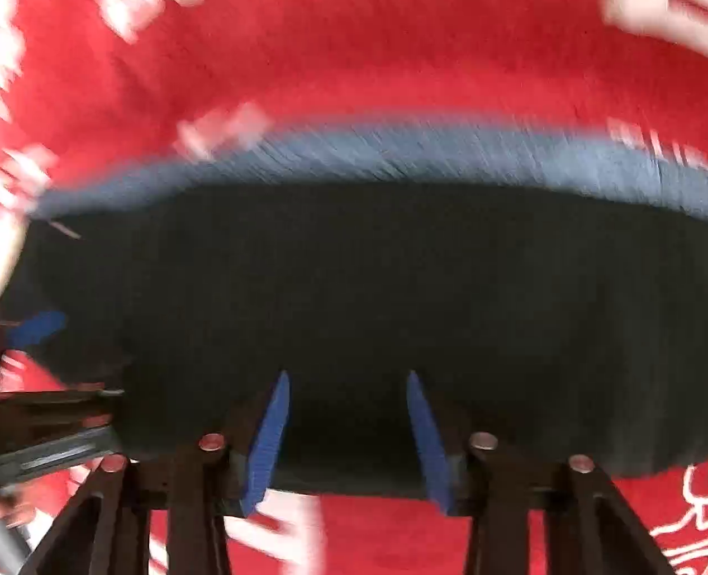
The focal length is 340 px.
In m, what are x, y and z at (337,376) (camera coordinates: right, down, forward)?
(-0.007, 0.037, 0.141)

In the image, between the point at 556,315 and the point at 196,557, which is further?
the point at 556,315

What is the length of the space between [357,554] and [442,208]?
177mm

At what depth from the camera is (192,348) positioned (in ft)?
0.544

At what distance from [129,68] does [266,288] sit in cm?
25.3

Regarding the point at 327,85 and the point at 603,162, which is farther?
the point at 327,85

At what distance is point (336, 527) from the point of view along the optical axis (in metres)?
0.137

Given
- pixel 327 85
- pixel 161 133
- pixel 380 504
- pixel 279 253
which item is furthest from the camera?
pixel 161 133

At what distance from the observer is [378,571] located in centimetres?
12.5

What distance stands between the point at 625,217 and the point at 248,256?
0.684 feet

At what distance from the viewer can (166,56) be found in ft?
0.667

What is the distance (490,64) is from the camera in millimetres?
184

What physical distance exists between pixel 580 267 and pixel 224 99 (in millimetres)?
297

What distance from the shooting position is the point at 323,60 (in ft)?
0.697

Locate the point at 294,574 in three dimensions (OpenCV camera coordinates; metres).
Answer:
(-0.031, 0.153, 0.134)

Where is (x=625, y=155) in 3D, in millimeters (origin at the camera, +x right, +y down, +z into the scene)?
(168, -82, 152)

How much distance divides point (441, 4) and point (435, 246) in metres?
0.152

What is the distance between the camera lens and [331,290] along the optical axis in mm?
158

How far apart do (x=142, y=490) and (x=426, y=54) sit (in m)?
0.266

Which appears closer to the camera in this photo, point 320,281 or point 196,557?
point 196,557

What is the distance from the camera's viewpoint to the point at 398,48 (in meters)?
0.192

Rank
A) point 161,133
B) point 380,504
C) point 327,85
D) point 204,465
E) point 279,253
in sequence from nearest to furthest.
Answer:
point 204,465 → point 380,504 → point 279,253 → point 327,85 → point 161,133

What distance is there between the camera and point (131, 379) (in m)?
0.154
